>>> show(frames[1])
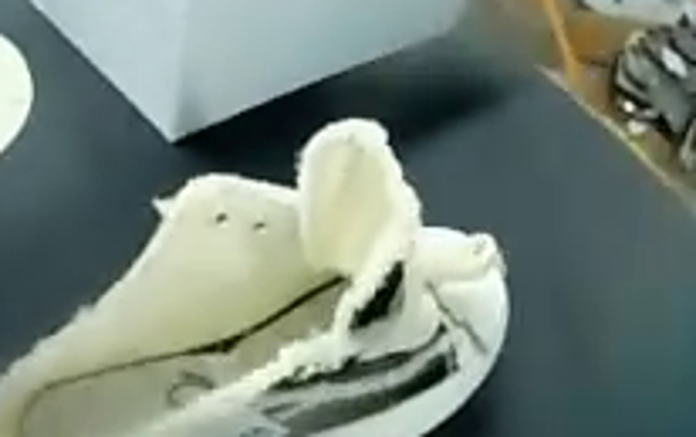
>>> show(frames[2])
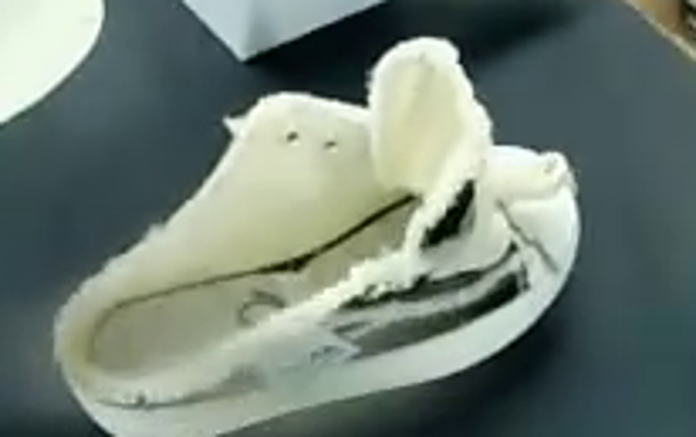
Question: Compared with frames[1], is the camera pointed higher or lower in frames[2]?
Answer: lower

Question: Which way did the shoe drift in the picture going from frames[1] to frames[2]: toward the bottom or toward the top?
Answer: toward the top

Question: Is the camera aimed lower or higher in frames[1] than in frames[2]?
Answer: higher

